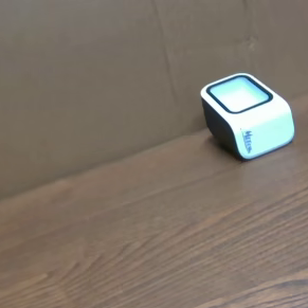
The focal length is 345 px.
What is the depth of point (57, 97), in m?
0.59
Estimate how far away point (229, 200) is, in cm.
42.4
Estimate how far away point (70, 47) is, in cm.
55.6
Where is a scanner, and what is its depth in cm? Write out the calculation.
Position in the image: (247, 114)
Edges: (210, 130), (284, 99)
Span in pixels = sqrt((284 - 210)^2 + (130 - 99)^2) = 80 px
Real span: about 11.3 cm
Distance from the camera = focal length * real span / span in pixels = 345 * 11.3 / 80 = 48.7 cm
